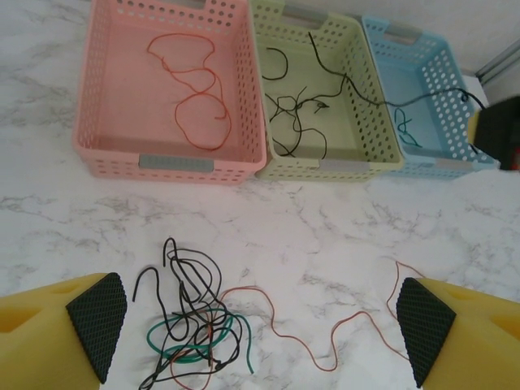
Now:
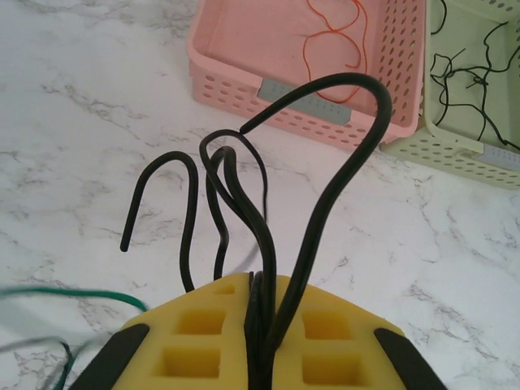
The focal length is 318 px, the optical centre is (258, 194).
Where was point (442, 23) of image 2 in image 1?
[286, 68]
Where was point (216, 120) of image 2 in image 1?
[116, 188]
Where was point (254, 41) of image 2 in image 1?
[135, 116]
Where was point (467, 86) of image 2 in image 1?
[315, 111]
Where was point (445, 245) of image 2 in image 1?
[323, 237]
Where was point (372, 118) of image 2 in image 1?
[230, 162]
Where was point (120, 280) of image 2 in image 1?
hidden
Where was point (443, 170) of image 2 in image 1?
[308, 180]
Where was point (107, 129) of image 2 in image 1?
[21, 219]
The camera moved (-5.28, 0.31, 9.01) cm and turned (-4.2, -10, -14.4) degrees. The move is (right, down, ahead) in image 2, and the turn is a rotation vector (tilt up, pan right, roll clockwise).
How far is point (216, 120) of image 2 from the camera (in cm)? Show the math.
In image 1: (116, 188)
Lens distortion: small
Without the rotation = (116, 188) rotated by (4.2, 10, 14.4) degrees = (185, 139)
Disparity in x = 185 − 216 = -31 px
Pixels from centre = 185 − 258 = -73 px
Depth = (focal length × move right − pixels from centre × move ahead) ÷ disparity = (318 × (-5.28) − (-73) × 9.01) ÷ (-31) = (-1679.04 − (-657.73)) ÷ (-31) = -1021.31 ÷ (-31) = 32.9 cm
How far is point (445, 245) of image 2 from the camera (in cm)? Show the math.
In image 1: (323, 237)
Lens distortion: small
Without the rotation = (323, 237) rotated by (4.2, 10, 14.4) degrees = (371, 238)
Disparity in x = 371 − 445 = -74 px
Pixels from centre = 371 − 258 = 113 px
Depth = (focal length × move right − pixels from centre × move ahead) ÷ disparity = (318 × (-5.28) − 113 × 9.01) ÷ (-74) = (-1679.04 − 1018.13) ÷ (-74) = -2697.17 ÷ (-74) = 36.4 cm
